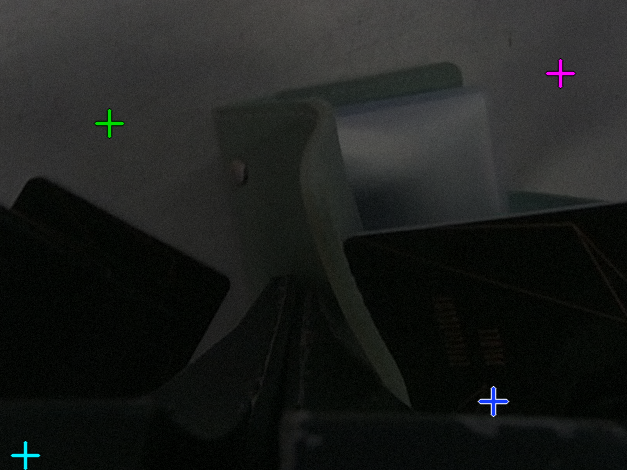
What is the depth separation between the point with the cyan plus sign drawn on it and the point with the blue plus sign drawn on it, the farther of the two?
around 7.6 centimeters
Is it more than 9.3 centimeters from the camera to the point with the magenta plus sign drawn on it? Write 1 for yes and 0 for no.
1
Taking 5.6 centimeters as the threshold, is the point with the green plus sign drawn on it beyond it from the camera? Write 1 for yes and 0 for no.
1
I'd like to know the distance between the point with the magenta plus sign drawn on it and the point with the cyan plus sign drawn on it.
around 20.8 centimeters
